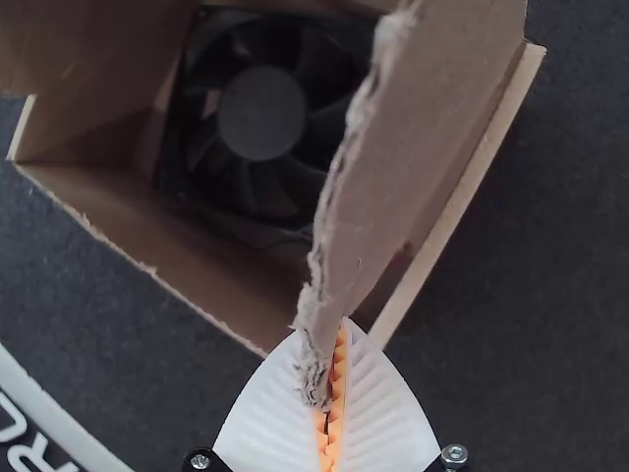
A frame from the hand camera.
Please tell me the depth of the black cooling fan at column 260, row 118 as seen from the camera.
~228 millimetres
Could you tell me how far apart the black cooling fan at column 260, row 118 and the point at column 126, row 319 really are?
~144 millimetres
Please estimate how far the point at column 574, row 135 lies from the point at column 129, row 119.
~221 millimetres
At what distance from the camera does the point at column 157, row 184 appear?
~255 millimetres
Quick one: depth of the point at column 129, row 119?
~259 millimetres
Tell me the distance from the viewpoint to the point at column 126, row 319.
~291 millimetres
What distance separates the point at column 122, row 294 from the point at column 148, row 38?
~143 millimetres
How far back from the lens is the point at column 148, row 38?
~239 millimetres
